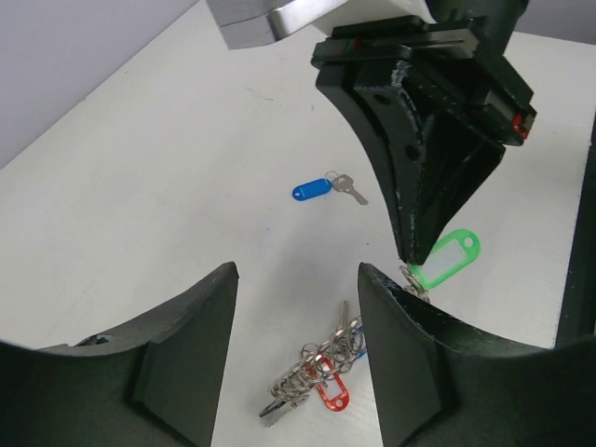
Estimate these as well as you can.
**Question:** Which sits closer to the frame's left border: the silver key at x=342, y=183 or the green tag at x=456, y=250? Answer in JSON.
**Answer:** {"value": "the silver key"}

**Question:** If your gaze crosses the photo side to side and lands on the blue-tagged key at x=315, y=188 later than the green tag at x=456, y=250, which edge is it heading toward, right or left? Answer in JSON.
**Answer:** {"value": "left"}

**Question:** If a cord tied at the lens exactly reached the green tag at x=456, y=250, would it be too short for the silver key at x=342, y=183? Answer in JSON.
**Answer:** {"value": "yes"}

**Question:** From the camera's view, which side of the gripper, left or right, is opposite the side the silver key at x=342, y=183 is on? Answer in JSON.
**Answer:** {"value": "left"}

